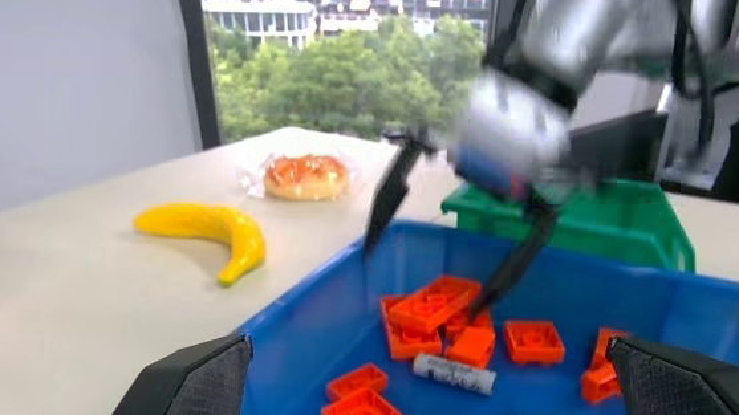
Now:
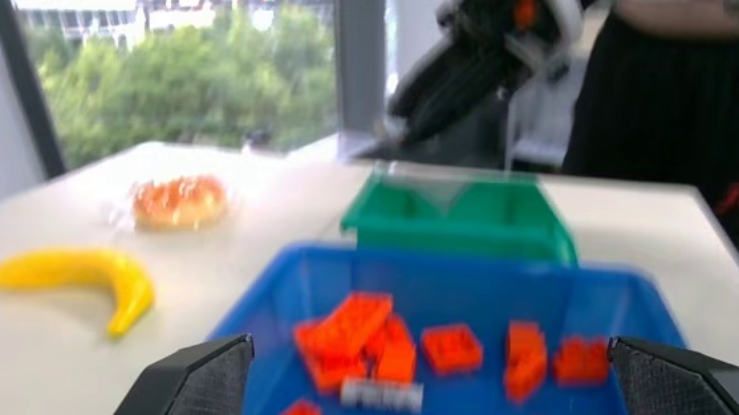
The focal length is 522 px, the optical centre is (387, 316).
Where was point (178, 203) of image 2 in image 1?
[304, 176]
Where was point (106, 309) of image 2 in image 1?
[224, 260]
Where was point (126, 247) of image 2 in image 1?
[252, 210]
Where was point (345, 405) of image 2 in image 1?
[417, 373]
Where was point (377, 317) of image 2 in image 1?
[461, 301]
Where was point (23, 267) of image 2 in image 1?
[164, 215]
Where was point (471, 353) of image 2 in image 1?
[553, 350]
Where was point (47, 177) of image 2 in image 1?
[202, 148]
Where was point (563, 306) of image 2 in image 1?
[664, 318]
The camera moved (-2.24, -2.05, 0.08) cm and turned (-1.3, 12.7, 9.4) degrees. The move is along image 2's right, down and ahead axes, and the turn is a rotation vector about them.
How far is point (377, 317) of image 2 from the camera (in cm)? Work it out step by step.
Match in image 1: (461, 301)
Lens distortion: small
With the camera's turn undone = (461, 301) rotated by (1.3, -12.7, -9.4) degrees = (341, 287)
Disparity in x = 341 − 377 = -36 px
Pixels from centre = 341 − 387 = -46 px
Depth = (focal length × move right − pixels from centre × move ahead) / disparity = (522 × (-2.24) − (-46) × 0.08) / (-36) = (-1169.28 − (-3.68)) / (-36) = -1165.6 / (-36) = 32.4 cm
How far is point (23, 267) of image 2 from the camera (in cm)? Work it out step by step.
Match in image 1: (164, 215)
Lens distortion: too large to triangulate
Depth by eye ≈ 42.8 cm
